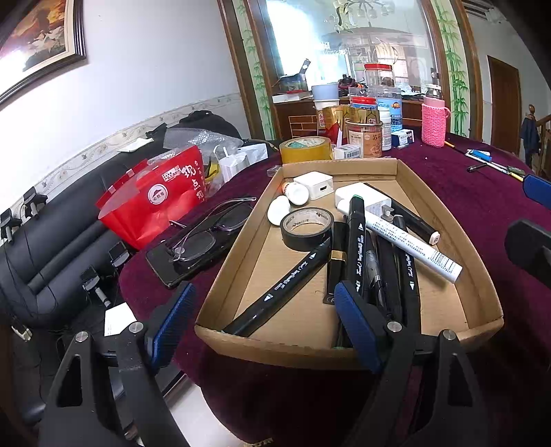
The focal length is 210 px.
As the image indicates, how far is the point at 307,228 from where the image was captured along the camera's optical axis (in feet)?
0.780

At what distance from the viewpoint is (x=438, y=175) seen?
30.0 cm

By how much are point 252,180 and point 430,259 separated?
0.327m

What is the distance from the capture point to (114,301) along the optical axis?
24.27 inches

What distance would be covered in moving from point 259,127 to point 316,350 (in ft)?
6.034

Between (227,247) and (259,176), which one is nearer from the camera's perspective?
(227,247)

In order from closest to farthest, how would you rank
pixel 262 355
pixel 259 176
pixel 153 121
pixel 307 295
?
pixel 262 355, pixel 307 295, pixel 259 176, pixel 153 121

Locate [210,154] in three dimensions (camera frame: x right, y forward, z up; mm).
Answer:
(-279, 1023, 364)

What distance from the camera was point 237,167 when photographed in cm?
92.3

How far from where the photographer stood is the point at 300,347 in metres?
0.088

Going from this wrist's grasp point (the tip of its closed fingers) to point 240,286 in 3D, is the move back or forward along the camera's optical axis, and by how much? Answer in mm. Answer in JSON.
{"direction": "forward", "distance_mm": 44}

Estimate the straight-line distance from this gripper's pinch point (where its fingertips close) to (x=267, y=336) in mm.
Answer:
45

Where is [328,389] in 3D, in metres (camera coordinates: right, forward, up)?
(0.040, 0.100, -0.104)

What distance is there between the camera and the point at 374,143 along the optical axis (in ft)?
1.203

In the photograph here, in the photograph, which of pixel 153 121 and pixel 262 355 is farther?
pixel 153 121

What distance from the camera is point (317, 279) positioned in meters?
0.172

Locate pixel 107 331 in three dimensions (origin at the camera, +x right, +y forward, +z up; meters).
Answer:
(-0.521, 0.494, -0.353)

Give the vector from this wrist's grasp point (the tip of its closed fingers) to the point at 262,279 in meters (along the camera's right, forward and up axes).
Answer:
(-0.002, 0.060, -0.015)

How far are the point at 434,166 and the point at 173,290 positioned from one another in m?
0.513

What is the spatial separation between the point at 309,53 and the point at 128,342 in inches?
69.46

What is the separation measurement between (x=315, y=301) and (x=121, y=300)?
2.518 feet

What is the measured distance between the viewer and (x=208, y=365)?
5.17 inches

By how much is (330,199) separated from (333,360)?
0.233m

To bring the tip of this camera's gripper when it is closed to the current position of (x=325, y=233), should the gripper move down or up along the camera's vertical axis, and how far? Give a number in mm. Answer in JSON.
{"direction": "up", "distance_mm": 27}

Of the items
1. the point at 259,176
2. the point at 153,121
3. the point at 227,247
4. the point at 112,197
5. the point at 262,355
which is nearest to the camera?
the point at 262,355

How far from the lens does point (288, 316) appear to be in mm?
149

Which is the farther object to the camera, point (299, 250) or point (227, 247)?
point (227, 247)
